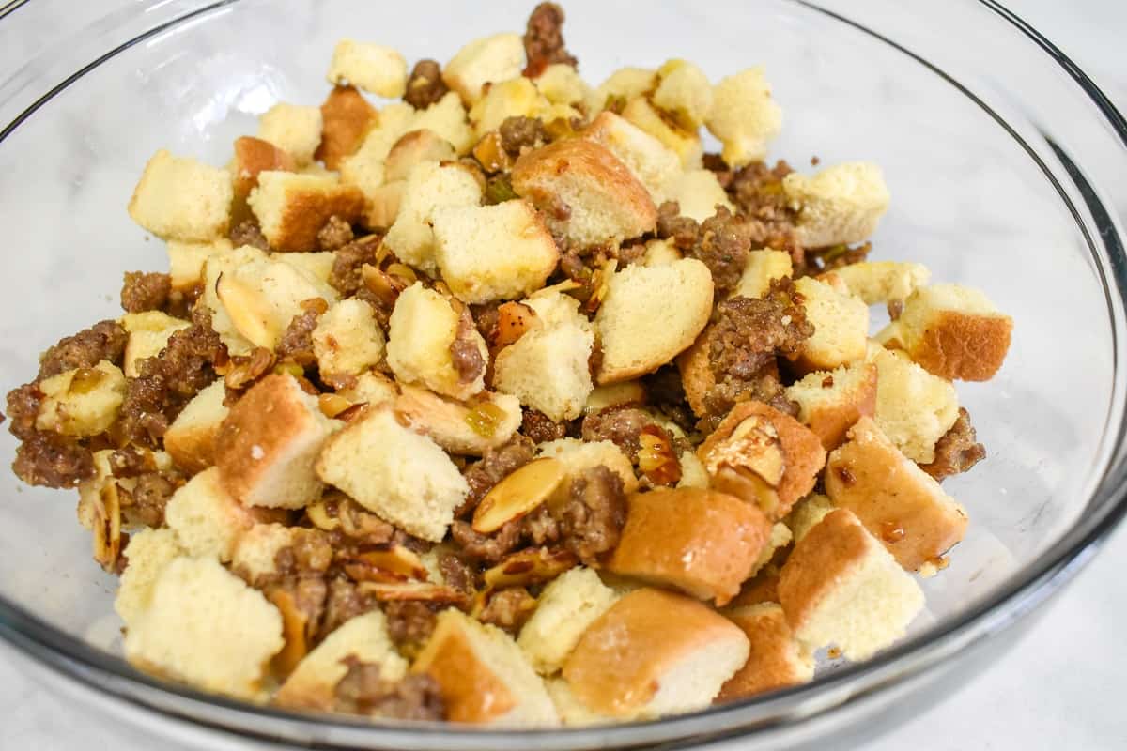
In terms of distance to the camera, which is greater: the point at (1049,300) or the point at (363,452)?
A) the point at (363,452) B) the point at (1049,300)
B
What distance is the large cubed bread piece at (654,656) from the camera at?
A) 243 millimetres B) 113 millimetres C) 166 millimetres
A
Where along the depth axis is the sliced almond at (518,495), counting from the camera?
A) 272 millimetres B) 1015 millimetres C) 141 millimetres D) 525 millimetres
A
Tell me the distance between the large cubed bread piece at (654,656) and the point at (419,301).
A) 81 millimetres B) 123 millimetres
A
